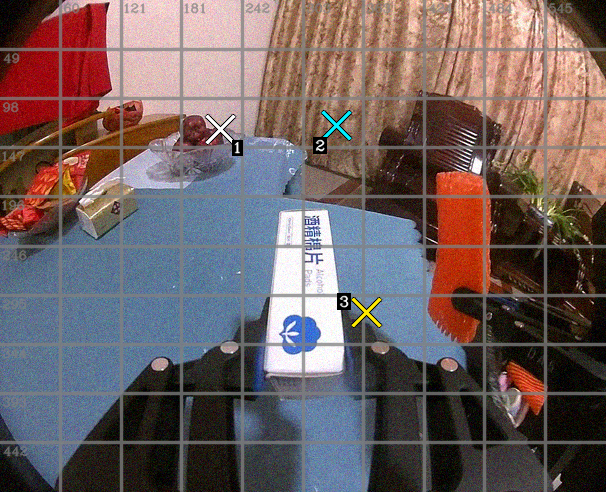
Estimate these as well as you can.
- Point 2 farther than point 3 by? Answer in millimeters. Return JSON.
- {"result_mm": 1652}
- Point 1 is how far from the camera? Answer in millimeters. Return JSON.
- {"result_mm": 604}
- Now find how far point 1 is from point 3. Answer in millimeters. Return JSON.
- {"result_mm": 638}
